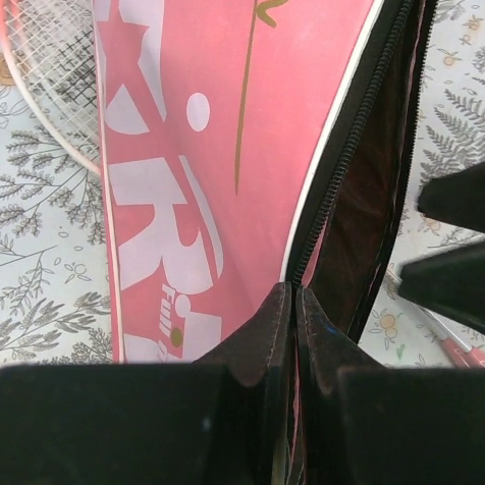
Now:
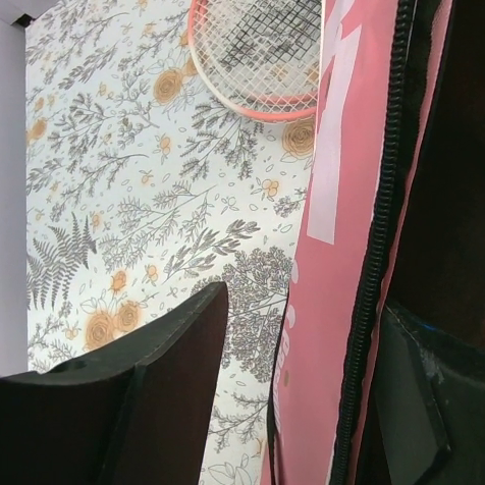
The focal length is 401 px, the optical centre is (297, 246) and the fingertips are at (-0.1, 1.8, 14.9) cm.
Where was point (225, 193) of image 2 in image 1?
[70, 258]
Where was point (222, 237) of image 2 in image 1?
[69, 312]
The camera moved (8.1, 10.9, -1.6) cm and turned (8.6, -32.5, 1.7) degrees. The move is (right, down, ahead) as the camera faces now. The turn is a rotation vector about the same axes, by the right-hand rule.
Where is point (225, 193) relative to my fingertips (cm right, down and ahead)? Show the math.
Match in image 1: (70, 258)
Lens distortion: small
Corrected for the turn = (70, 258) rotated by (-8.6, 32.5, -1.7) degrees = (318, 318)
Parallax in y = 318 − 193 = 125 px
Pixels from centre = 318 − 246 = 72 px
Depth = (focal length × move down − pixels from centre × move ahead) / parallax = (401 × 10.9 − 72 × (-1.6)) / 125 = (4370.9 − (-115.2)) / 125 = 4486.1 / 125 = 35.9 cm
Right of the camera = (x − centre x) × depth / focal length = (225 − 297) × 35.9 / 401 = -6.4 cm
Down from the camera = (y − centre y) × depth / focal length = (193 − 246) × 35.9 / 401 = -4.7 cm
Offset = (right, down, depth) − fingertips = (-6.4, -4.7, 35.9) − (-0.1, 1.8, 14.9) = (-6.3, -6.5, 21.0) cm
Between the fingers? no
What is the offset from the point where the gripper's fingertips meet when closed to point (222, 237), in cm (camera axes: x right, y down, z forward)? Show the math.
Match in image 1: (69, 312)
Lens distortion: small
Corrected for the turn = (69, 312) rotated by (-8.6, 32.5, -1.7) degrees = (317, 367)
Parallax in y = 367 − 237 = 130 px
Pixels from centre = 367 − 246 = 121 px
Depth = (focal length × move down − pixels from centre × move ahead) / parallax = (401 × 10.9 − 121 × (-1.6)) / 130 = (4370.9 − (-193.6)) / 130 = 4564.5 / 130 = 35.1 cm
Right of the camera = (x − centre x) × depth / focal length = (222 − 297) × 35.1 / 401 = -6.6 cm
Down from the camera = (y − centre y) × depth / focal length = (237 − 246) × 35.1 / 401 = -0.8 cm
Offset = (right, down, depth) − fingertips = (-6.6, -0.8, 35.1) − (-0.1, 1.8, 14.9) = (-6.5, -2.6, 20.2) cm
Between the fingers? no
